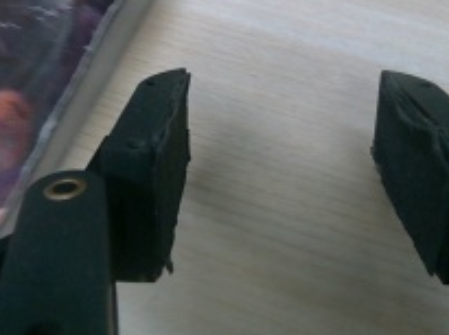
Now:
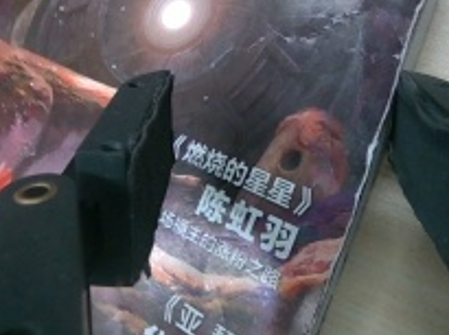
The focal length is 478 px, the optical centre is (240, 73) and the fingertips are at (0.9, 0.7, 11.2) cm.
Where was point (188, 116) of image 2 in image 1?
out of view
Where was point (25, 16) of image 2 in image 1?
out of view
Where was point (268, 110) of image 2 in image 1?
out of view
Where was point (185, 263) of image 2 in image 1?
out of view
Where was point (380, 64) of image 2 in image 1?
[73, 54]
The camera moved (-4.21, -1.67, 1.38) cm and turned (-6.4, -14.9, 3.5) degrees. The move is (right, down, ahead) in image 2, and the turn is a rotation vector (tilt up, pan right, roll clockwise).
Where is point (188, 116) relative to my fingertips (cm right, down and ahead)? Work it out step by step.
In image 1: out of view, so can't triangulate
Depth ≈ 12.5 cm
Right of the camera = (x - centre x) × depth / focal length = (188 - 240) × 12.5 / 478 = -1.4 cm
Down from the camera = (y - centre y) × depth / focal length = (116 - 73) × 12.5 / 478 = 1.1 cm
From the fingertips = (right, down, depth) - fingertips = (-1.4, 1.1, 12.5) - (0.9, 0.7, 11.2) = (-2.3, 0.4, 1.3) cm
Is that point where the fingertips would close? maybe
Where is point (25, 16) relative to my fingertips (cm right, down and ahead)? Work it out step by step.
In image 1: out of view, so can't triangulate
Depth ≈ 15.9 cm
Right of the camera = (x - centre x) × depth / focal length = (25 - 240) × 15.9 / 478 = -7.2 cm
Down from the camera = (y - centre y) × depth / focal length = (16 - 73) × 15.9 / 478 = -1.9 cm
From the fingertips = (right, down, depth) - fingertips = (-7.2, -1.9, 15.9) - (0.9, 0.7, 11.2) = (-8.1, -2.6, 4.7) cm
Is that point where the fingertips would close? no
